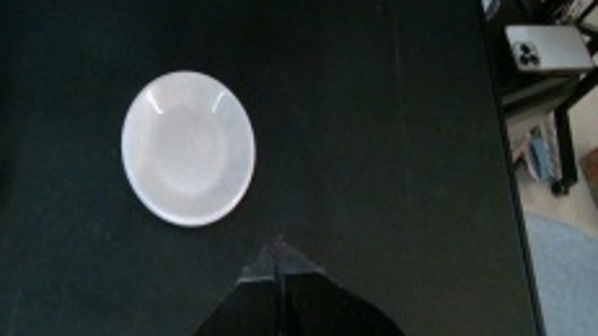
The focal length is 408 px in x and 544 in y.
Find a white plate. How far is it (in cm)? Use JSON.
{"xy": [190, 148], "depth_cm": 33.4}
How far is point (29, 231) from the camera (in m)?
0.296
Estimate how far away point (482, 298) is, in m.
0.362
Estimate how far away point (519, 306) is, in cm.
36.8
